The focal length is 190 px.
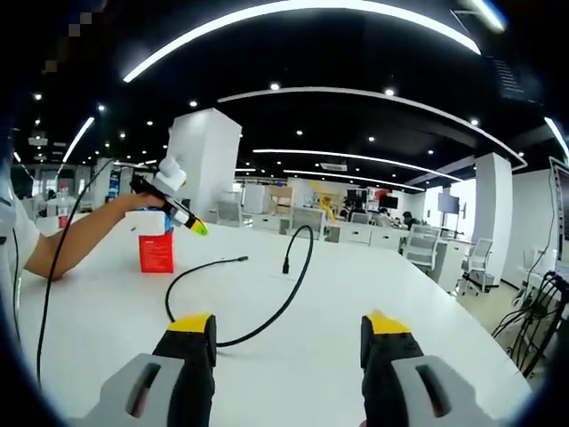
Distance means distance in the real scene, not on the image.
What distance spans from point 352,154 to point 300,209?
3588 mm

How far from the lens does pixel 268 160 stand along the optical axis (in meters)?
5.321

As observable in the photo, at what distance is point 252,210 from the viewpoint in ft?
8.295

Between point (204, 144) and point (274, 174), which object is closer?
point (204, 144)

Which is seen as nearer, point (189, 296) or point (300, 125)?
point (189, 296)

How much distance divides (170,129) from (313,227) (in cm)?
401.7

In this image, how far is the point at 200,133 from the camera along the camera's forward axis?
8.577 ft

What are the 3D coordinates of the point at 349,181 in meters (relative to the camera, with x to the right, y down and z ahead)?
(1.984, -1.339, 5.551)

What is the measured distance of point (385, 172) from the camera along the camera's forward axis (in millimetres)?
5355

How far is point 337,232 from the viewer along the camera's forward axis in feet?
7.819

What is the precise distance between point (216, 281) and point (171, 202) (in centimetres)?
20.3

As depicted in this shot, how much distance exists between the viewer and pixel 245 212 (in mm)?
2551

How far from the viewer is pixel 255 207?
99.16 inches

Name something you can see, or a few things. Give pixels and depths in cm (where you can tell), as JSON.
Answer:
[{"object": "red box", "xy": [156, 253], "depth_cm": 35.4}, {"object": "black cable", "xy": [268, 322]}]

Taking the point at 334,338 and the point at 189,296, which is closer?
the point at 334,338

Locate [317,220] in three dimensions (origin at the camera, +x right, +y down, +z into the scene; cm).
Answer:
(38.4, -5.5, 228.0)

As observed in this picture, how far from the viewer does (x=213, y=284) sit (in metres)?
0.369

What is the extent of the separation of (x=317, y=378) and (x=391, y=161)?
5660mm
